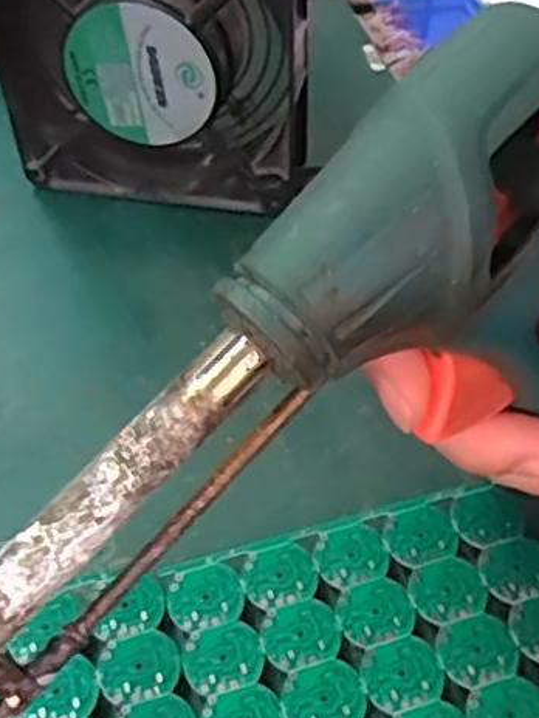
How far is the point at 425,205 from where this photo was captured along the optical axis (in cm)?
15.6

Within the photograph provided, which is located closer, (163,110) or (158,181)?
(163,110)

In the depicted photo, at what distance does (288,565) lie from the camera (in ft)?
0.824

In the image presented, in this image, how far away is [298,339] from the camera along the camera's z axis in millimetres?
157

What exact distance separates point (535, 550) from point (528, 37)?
15.0 cm

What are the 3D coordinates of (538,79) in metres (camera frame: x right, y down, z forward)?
(0.049, -0.051, 0.160)

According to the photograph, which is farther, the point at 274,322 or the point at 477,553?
the point at 477,553

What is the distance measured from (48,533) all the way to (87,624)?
0.085ft

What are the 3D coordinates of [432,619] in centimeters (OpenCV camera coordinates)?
(4.5, 7.1, 24.1)

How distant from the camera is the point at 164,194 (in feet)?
1.252

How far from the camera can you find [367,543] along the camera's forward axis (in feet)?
0.840

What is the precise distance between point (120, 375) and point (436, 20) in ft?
3.827

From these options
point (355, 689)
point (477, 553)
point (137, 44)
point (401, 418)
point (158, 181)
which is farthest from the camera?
point (158, 181)

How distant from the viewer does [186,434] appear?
0.160 metres

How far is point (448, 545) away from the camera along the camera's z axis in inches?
10.06

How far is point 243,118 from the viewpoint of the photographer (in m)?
0.388

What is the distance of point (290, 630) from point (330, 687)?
19 mm

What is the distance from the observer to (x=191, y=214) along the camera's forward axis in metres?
0.376

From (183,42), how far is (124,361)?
11.9cm

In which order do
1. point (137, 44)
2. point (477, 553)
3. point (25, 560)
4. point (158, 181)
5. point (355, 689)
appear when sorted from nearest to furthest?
point (25, 560) → point (355, 689) → point (477, 553) → point (137, 44) → point (158, 181)

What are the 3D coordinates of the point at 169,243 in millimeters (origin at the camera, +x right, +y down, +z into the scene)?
(-42, -49, 368)

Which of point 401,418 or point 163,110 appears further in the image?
point 163,110

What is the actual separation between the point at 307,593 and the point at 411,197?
0.131m
